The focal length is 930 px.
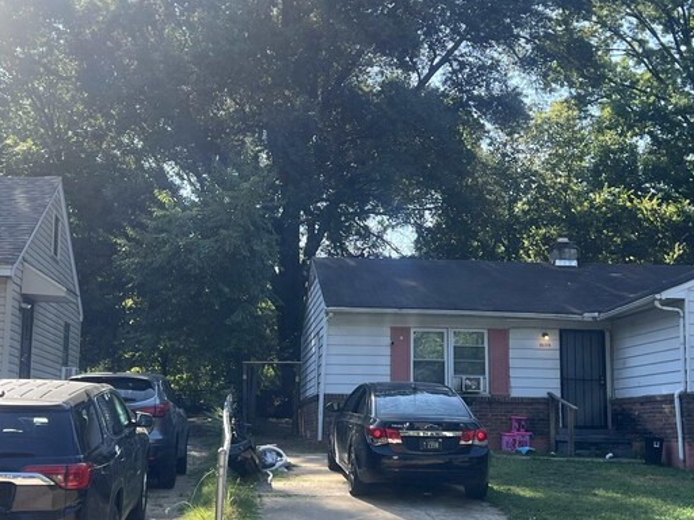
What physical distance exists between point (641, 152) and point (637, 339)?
2081cm

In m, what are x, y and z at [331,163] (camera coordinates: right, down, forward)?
(-0.56, -3.49, 33.74)

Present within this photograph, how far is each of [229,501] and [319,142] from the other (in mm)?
23734

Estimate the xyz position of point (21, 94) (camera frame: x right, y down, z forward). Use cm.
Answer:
(-1201, -611, 3441)

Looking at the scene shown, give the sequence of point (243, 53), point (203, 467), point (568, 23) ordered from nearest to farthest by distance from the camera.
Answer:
point (203, 467) < point (243, 53) < point (568, 23)

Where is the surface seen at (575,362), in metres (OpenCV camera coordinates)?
(5.30, 2.38, 21.68)

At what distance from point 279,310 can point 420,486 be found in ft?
64.6

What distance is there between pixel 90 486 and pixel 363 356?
1430cm

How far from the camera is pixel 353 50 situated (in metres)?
33.0

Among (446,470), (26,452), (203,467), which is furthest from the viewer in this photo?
(203,467)

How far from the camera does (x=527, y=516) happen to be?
11.0 meters

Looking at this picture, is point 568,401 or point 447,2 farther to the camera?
point 447,2

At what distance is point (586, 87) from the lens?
38212 millimetres

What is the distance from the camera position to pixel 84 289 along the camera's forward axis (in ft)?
96.8

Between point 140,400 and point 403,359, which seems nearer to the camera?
point 140,400

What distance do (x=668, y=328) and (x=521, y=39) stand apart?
19867 millimetres

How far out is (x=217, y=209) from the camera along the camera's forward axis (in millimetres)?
25489

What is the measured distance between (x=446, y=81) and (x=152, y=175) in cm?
1201

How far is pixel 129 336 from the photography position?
86.1 ft

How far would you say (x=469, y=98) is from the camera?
116ft

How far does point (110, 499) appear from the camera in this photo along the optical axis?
7.48 meters

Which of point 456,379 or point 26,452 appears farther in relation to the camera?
point 456,379

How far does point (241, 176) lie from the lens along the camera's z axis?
92.9ft
